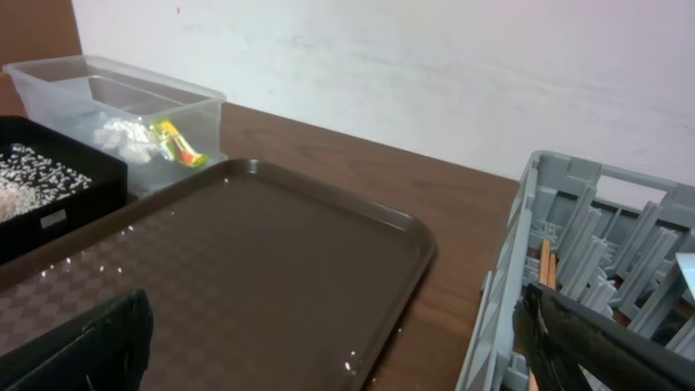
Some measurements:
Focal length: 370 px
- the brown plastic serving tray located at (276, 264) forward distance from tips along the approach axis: 22.4 centimeters
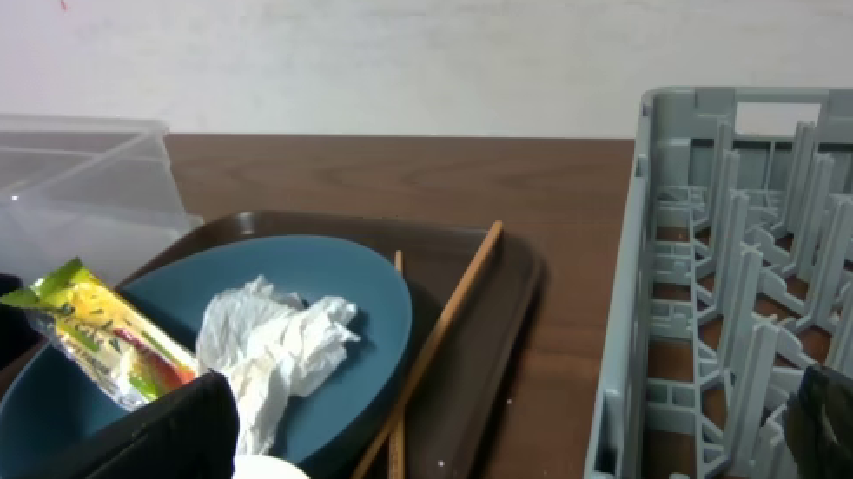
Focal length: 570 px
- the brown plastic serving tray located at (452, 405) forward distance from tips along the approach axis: 16.6 centimeters
